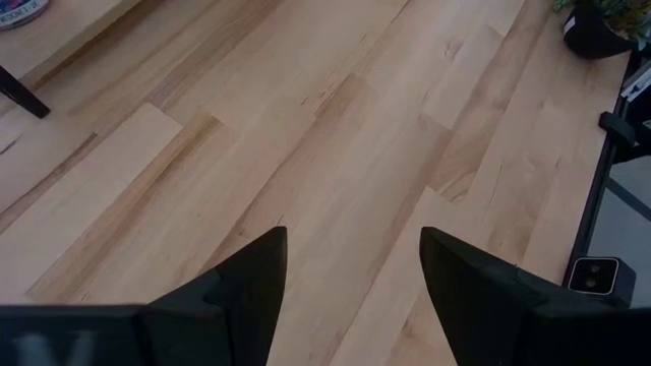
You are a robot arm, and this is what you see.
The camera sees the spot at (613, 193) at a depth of 1.626 m.
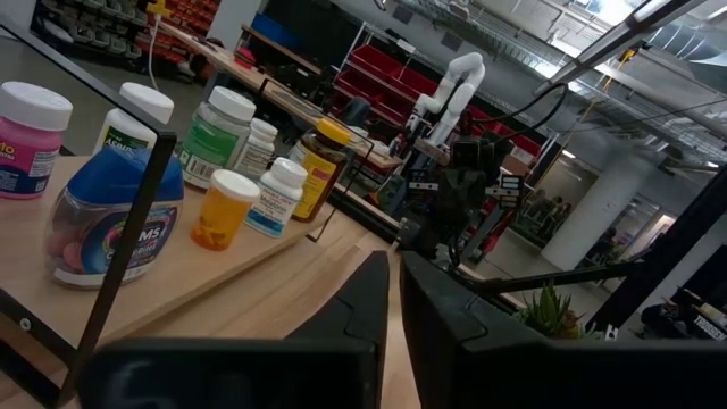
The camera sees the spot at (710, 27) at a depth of 3.284 m.
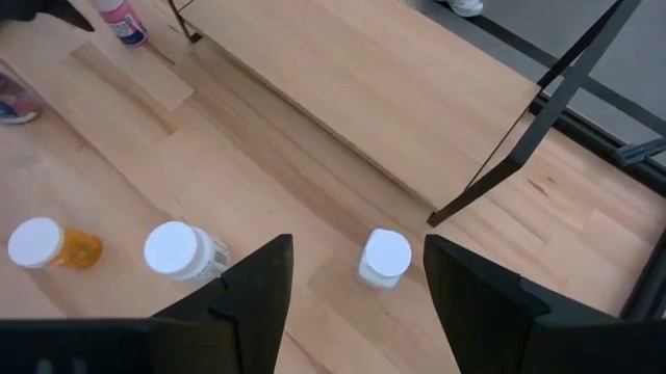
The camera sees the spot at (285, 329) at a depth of 0.342 m.
